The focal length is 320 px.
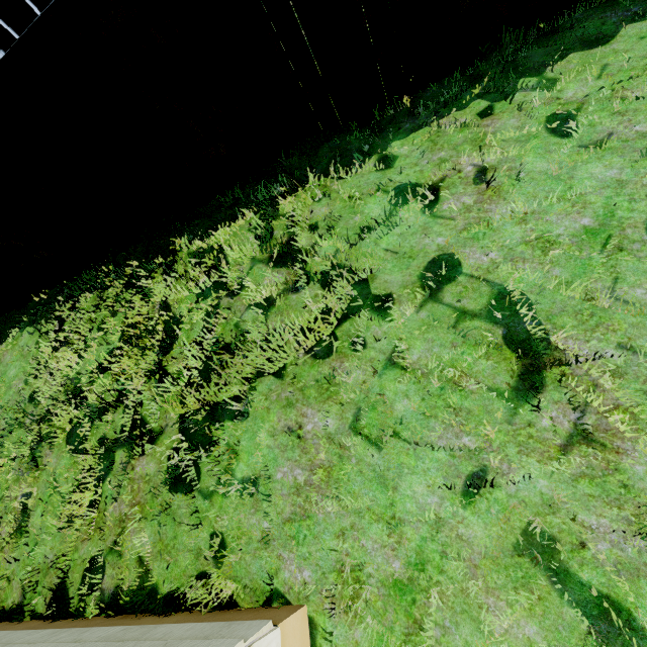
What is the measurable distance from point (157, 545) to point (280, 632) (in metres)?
1.46

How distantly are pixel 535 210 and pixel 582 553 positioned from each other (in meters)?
2.15

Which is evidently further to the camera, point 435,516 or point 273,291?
point 273,291

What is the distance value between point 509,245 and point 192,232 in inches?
143

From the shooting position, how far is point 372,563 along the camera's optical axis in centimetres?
195

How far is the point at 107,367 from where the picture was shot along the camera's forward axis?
148 inches

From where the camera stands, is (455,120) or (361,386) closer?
(361,386)

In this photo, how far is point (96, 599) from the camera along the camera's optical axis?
8.73ft

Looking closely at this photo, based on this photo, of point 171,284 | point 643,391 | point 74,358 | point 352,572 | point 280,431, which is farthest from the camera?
point 74,358

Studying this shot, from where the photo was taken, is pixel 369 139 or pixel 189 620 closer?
pixel 189 620

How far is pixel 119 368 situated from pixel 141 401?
19.7 inches

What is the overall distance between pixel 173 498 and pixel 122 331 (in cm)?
223

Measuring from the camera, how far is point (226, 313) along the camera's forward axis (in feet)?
11.0

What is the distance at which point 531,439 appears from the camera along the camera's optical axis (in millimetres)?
1873

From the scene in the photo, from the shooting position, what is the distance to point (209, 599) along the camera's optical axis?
2.28 m

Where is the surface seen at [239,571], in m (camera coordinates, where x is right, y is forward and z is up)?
(-0.59, 2.27, -1.74)

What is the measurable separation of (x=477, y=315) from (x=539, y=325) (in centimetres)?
37

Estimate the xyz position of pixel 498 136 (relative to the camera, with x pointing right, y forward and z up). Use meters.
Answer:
(1.51, 2.79, 1.61)

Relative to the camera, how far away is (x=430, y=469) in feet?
6.64

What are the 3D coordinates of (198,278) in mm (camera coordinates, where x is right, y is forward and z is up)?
(-1426, 3695, 514)

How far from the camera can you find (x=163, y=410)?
3180 mm

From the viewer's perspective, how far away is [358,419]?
2.28 metres

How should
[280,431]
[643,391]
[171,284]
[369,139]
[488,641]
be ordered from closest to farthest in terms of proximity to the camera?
[488,641]
[643,391]
[280,431]
[369,139]
[171,284]
